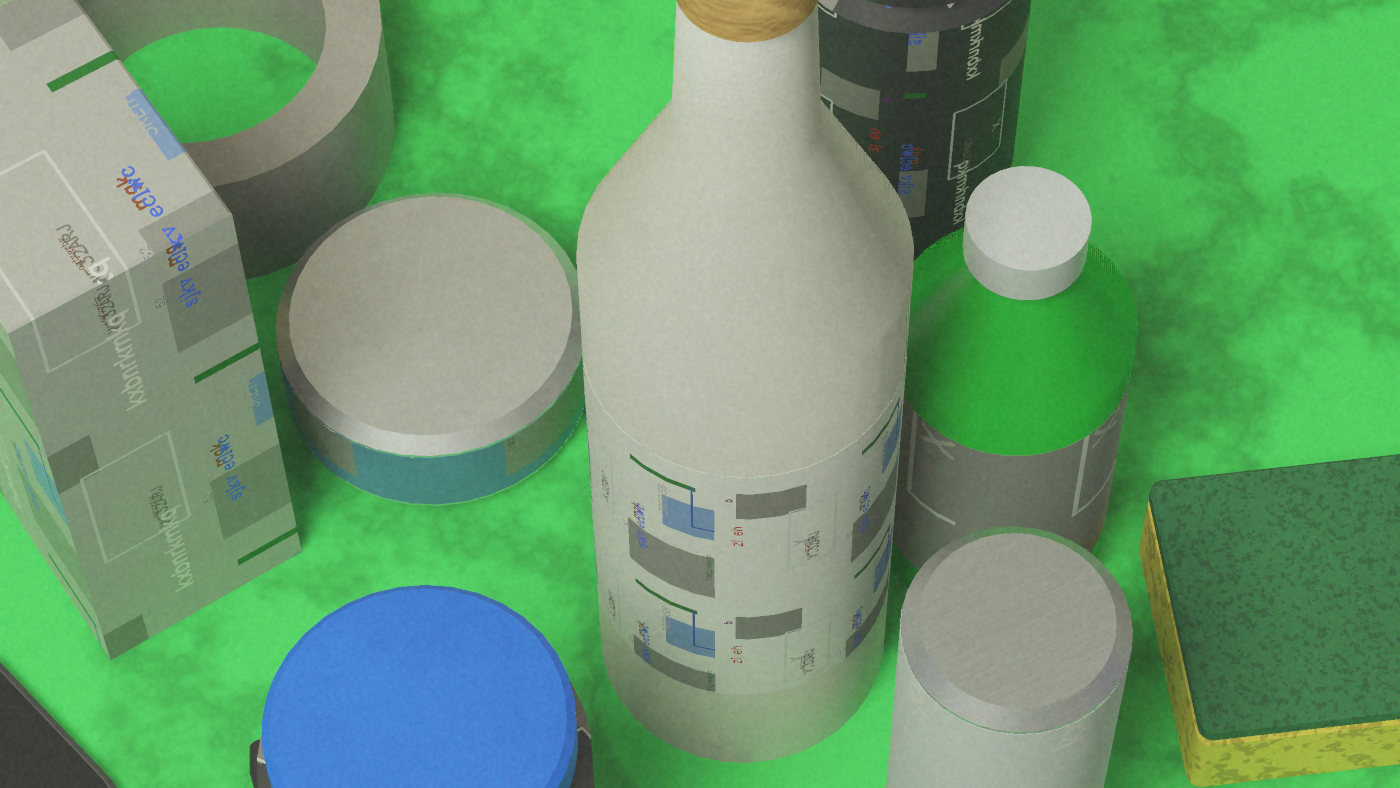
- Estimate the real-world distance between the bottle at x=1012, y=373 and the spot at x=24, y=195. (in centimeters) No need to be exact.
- I get 24cm.
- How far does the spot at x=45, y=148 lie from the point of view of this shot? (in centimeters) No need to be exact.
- 87cm or so.
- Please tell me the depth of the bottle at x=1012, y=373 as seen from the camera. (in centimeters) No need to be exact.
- The camera is 89cm from the bottle at x=1012, y=373.
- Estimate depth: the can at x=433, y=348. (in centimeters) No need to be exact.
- I'd estimate 99cm.
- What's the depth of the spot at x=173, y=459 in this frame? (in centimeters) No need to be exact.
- The depth is 92cm.
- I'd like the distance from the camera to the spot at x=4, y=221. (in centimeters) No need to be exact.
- Roughly 85cm.
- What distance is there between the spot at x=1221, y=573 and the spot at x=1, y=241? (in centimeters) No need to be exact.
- Estimated: 32cm.
